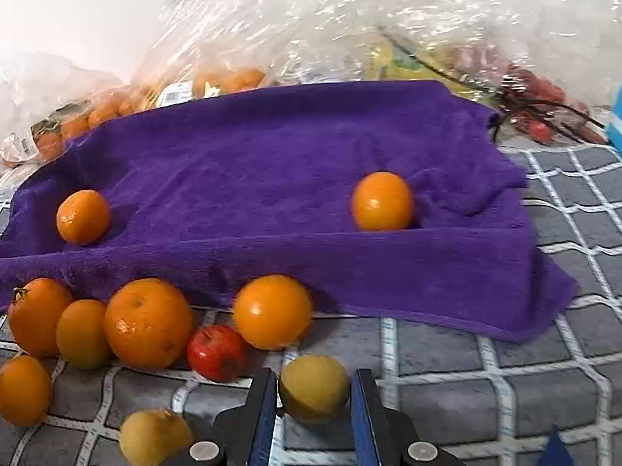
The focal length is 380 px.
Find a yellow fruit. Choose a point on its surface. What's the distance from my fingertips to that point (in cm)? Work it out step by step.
Where the fingertips would meet: at (316, 388), depth ≈ 12.9 cm
Yellow fruit: at (314, 389), depth ≈ 11.4 cm
Ahead = object depth - fingertip depth = 11.4 - 12.9 = -1.5 cm
Right of the fingertips ≈ -0.1 cm
Down from the fingertips ≈ -0.4 cm
Total distance = √(ahead² + right² + down²) = √((-1.5)² + (-0.1)² + (-0.4)²) = 1.6 cm
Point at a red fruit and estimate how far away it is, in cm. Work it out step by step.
Pixel: (217, 352)
Edges: (194, 333), (239, 373)
Span in pixels = √((239 - 194)² + (373 - 333)²) = 60 px
Actual span ≈ 2.5 cm
Distance from the camera = focal length · actual span / span in pixels = 380 · 2.5 / 60 = 15.8 cm
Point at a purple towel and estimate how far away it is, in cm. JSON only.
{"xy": [276, 162], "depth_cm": 26.8}
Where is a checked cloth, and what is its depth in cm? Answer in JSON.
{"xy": [582, 395], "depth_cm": 11.2}
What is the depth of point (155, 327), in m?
0.149
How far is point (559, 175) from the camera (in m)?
0.227
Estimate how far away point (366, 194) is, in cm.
18.9
